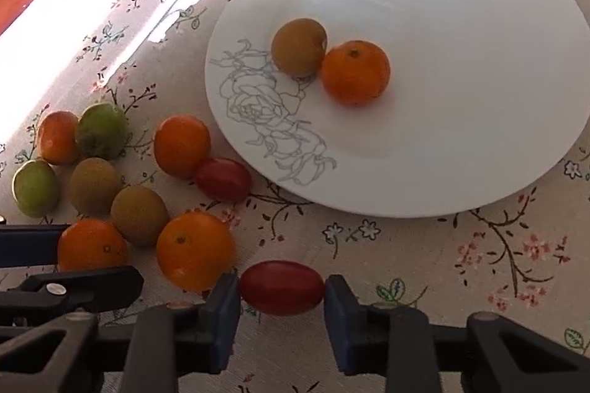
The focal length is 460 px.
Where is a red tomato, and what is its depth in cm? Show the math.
Position in the image: (273, 287)
Opposite edges: (281, 260), (281, 315)
Size in pixels = 315 − 260 = 55 px
Physical size ≈ 1.8 cm
Distance = focal length × physical size ÷ size in pixels = 460 × 1.8 ÷ 55 = 15.1 cm
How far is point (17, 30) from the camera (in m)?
0.351
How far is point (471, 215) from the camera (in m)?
0.183
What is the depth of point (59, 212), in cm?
23.4
